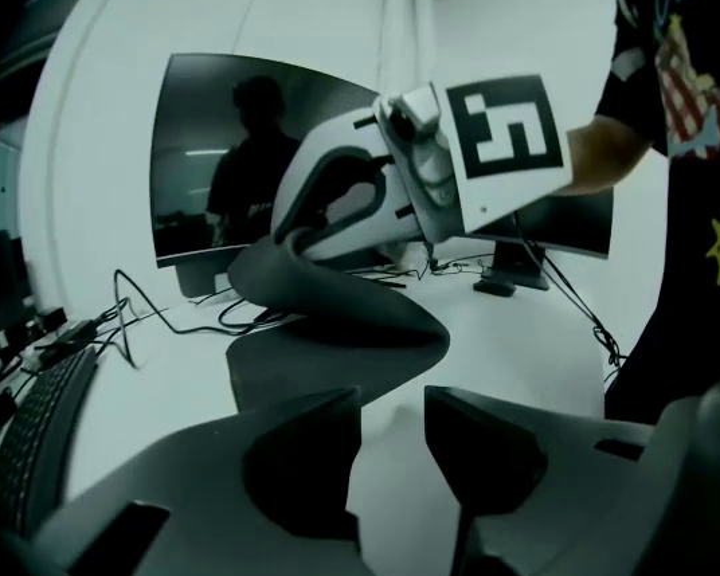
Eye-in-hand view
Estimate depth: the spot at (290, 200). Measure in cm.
Approx. 13.6 cm
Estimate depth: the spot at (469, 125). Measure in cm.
Approx. 7.5 cm
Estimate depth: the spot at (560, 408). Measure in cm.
Approx. 11.8 cm
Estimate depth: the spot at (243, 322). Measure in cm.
Approx. 31.4 cm
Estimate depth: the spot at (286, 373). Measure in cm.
Approx. 20.2 cm
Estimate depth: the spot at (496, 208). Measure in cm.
Approx. 8.4 cm
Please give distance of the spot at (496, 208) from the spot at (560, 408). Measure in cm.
Approx. 20.0 cm
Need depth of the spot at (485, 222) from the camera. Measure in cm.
Approx. 9.0 cm
